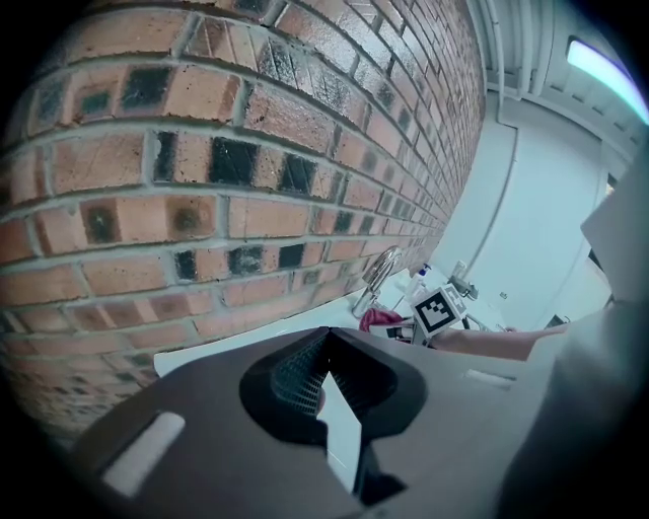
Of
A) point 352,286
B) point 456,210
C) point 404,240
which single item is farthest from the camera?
point 456,210

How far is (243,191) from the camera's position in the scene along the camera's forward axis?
0.487 ft

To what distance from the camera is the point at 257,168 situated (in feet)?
0.472

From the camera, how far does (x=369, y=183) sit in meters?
0.269

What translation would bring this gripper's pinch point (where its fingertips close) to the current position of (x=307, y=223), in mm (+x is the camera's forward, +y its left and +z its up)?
(120, 37, 105)

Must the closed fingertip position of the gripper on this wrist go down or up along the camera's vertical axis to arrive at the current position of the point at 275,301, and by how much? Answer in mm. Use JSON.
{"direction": "down", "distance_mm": 32}

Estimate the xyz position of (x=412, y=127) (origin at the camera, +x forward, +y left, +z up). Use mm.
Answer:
(251, -189, 288)

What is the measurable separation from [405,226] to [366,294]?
0.279m

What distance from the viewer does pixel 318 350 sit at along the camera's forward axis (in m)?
0.091

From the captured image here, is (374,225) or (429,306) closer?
(429,306)

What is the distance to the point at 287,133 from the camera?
0.459 feet

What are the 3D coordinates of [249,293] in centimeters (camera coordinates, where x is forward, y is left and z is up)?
(22.7, 12.3, -5.9)

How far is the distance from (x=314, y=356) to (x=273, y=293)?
196mm

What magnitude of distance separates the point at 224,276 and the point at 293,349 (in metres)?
0.163

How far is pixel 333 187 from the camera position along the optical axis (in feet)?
0.729

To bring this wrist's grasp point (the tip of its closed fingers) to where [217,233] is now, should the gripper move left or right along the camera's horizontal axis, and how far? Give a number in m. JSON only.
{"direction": "left", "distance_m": 0.133}

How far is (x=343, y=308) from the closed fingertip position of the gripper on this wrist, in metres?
0.346

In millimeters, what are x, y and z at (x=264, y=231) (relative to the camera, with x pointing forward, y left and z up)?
(191, 82, 33)

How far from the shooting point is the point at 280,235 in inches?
8.29

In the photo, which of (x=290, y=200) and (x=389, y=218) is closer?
(x=290, y=200)

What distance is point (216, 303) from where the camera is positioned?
19.5 cm

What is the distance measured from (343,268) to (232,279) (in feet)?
0.810

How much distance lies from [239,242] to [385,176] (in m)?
0.299

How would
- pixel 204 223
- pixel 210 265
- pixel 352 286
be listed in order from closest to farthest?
pixel 204 223, pixel 210 265, pixel 352 286

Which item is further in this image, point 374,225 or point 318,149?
point 374,225

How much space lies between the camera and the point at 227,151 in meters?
0.116

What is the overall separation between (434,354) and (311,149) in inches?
8.93
